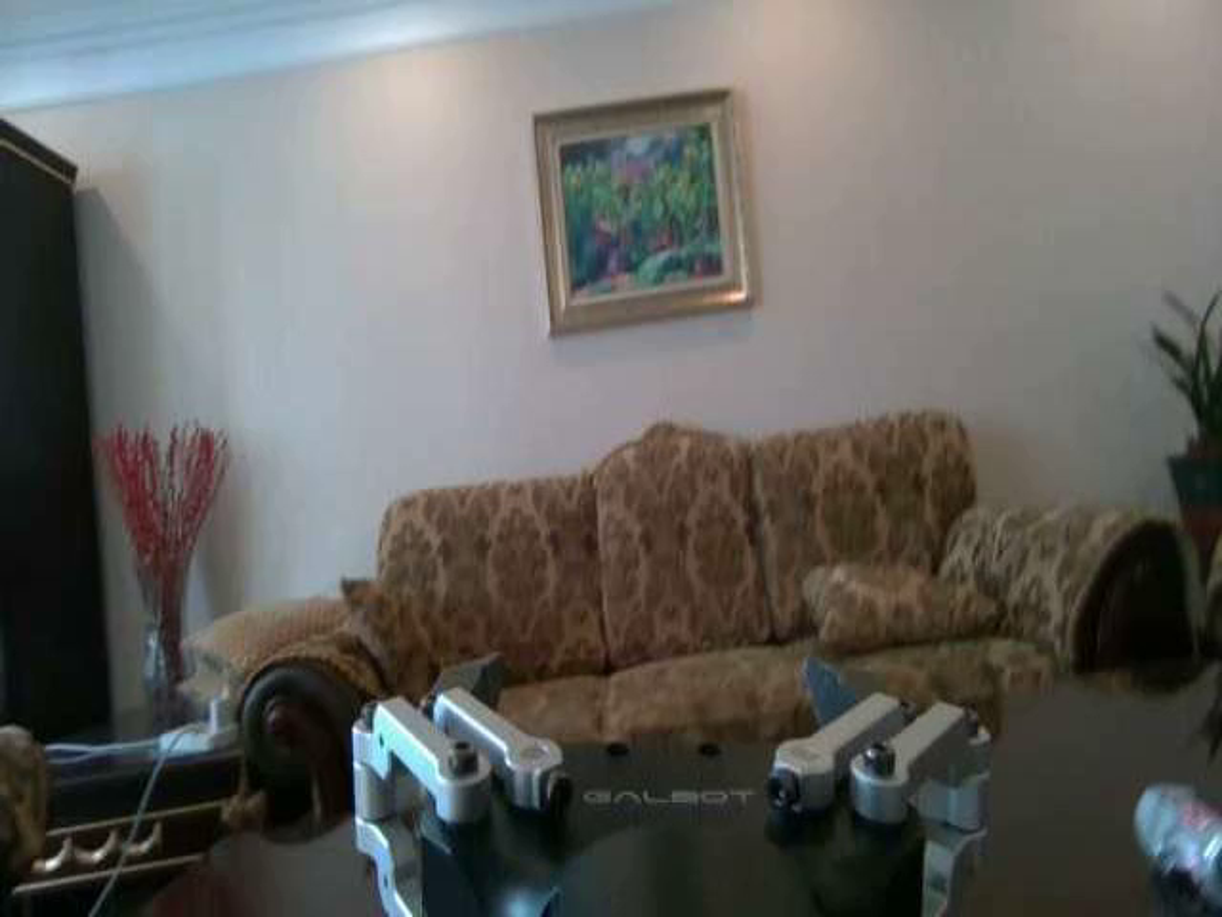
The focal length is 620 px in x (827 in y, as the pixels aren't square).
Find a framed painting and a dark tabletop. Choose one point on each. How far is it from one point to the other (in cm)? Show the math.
Framed painting: at (644, 207), depth ≈ 240.3 cm
Dark tabletop: at (1089, 767), depth ≈ 76.8 cm
Difference in the image plane ≈ 114.3 cm
Depth difference = 240.3 - 76.8 = 163.5 cm
Total distance = √(difference in the image plane² + depth difference²) = √(114.3² + 163.5²) = 199.5 cm
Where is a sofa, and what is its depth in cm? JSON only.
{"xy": [764, 553], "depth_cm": 201.6}
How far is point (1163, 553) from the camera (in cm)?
139.6
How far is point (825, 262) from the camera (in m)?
2.366
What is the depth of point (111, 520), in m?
2.358
